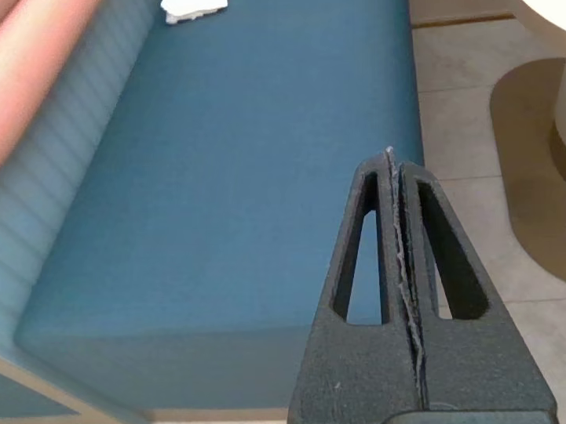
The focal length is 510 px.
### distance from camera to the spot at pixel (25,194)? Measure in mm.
737 mm

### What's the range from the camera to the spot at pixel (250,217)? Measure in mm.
686 mm

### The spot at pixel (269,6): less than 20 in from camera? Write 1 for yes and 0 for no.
0

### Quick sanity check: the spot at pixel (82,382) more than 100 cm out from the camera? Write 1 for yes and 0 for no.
0

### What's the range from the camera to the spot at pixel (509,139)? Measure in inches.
47.2 in

